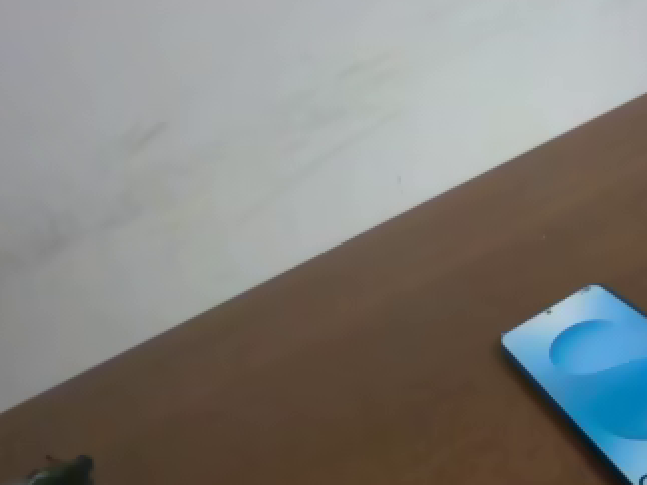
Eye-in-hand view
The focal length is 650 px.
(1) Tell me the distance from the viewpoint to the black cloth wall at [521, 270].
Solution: No black cloth wall in view, so I can't say.
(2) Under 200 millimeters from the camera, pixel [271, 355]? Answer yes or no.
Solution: no
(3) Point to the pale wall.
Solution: [163, 135]
